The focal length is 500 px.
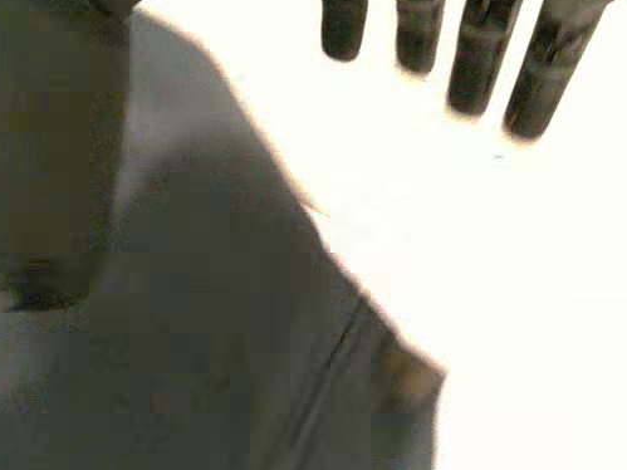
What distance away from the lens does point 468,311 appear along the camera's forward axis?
564mm

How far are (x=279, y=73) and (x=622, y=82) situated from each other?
15.48 inches

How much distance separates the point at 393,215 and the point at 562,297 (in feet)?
0.69

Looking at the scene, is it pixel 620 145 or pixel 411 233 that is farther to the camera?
pixel 411 233

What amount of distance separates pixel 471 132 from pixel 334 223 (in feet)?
0.65

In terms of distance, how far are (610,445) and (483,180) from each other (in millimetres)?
286

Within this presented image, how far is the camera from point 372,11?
57.8 cm

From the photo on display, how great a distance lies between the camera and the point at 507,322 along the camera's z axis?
56.3 centimetres

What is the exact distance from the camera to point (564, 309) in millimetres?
534

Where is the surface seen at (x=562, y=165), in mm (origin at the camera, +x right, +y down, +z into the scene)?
(264, -74, 515)

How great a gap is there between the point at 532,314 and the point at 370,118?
0.969 ft

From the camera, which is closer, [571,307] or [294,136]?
[571,307]

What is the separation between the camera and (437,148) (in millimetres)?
570

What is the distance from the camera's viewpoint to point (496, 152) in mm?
542

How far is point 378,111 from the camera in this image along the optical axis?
0.59 m

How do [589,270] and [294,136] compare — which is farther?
[294,136]

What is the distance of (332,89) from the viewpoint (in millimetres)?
616

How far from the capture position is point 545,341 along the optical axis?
1.793ft

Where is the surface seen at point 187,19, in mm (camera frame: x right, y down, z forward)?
(-177, -304, 695)

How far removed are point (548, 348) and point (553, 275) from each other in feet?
0.27

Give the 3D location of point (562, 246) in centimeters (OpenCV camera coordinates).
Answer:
(26.9, 1.3, 52.6)
